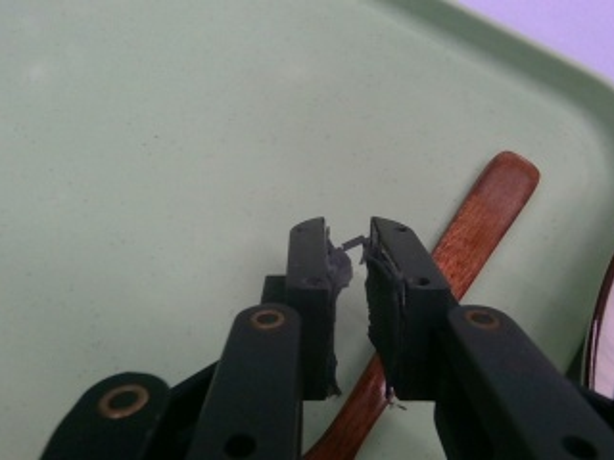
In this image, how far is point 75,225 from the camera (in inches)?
5.39

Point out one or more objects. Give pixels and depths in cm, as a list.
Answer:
- brown wooden spoon (467, 259): 12.3 cm

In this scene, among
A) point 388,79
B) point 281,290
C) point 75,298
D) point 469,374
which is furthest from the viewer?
point 388,79

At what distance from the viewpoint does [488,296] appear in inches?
4.81

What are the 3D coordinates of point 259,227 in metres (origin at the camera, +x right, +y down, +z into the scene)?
(-0.015, -0.001, 0.133)

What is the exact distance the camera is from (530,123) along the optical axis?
0.141 metres

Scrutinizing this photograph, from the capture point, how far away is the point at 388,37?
157 millimetres

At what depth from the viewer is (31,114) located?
0.153 metres

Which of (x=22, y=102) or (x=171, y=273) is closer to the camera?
(x=171, y=273)

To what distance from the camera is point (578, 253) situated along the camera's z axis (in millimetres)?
124

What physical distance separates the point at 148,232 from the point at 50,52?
90mm

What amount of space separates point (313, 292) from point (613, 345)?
0.081 metres

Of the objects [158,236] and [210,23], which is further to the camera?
[210,23]

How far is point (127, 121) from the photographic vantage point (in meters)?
0.150

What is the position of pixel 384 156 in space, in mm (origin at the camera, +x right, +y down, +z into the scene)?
(26, -25, 140)

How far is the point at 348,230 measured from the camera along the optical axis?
13.2 centimetres

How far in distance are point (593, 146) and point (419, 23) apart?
0.076m

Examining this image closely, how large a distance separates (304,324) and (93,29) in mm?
157
